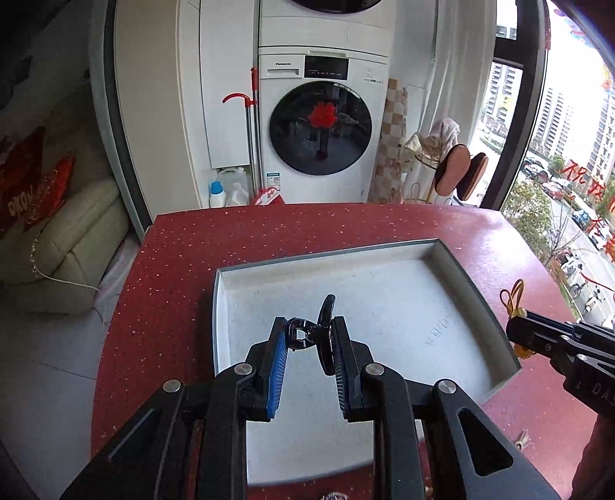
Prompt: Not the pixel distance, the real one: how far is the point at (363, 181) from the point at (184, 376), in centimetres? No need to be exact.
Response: 127 cm

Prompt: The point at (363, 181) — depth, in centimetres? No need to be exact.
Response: 124 cm

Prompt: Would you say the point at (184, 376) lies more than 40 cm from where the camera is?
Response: no

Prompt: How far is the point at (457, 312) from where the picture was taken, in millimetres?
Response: 250 mm

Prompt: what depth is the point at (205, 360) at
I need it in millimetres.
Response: 206 mm

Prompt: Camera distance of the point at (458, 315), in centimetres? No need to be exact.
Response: 25 cm

